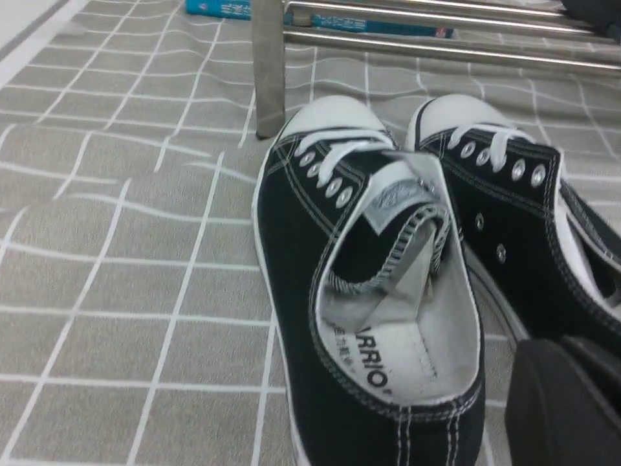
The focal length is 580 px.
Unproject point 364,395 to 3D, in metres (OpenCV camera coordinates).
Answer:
(0.016, 0.049, 0.175)

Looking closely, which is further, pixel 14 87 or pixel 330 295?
pixel 14 87

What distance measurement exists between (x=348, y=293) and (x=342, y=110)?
0.461 feet

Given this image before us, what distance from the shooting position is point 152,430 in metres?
0.25

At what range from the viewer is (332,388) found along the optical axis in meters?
0.19

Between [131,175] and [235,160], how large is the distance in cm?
6.6

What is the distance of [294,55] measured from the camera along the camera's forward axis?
0.55 m

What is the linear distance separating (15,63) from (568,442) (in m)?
0.54

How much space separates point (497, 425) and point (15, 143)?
13.65 inches

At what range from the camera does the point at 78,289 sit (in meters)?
0.30

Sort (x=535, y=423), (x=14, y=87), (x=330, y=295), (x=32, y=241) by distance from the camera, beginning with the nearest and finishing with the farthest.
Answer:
(x=535, y=423), (x=330, y=295), (x=32, y=241), (x=14, y=87)

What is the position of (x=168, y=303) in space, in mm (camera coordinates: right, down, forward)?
(-72, 36, 301)

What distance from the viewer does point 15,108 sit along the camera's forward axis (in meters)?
0.45

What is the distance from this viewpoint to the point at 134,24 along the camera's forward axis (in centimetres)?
58.7

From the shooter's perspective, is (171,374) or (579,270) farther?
(171,374)

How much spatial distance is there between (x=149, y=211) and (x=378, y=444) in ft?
0.73

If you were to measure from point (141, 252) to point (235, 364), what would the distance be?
0.309 feet

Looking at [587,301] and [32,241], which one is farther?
[32,241]

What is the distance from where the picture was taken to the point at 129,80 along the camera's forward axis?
49.1 centimetres

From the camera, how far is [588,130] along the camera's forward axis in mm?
469

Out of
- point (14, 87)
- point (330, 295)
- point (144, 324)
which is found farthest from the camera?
point (14, 87)

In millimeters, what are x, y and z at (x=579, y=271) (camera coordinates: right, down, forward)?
(109, 16, 234)

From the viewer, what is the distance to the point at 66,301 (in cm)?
29.9
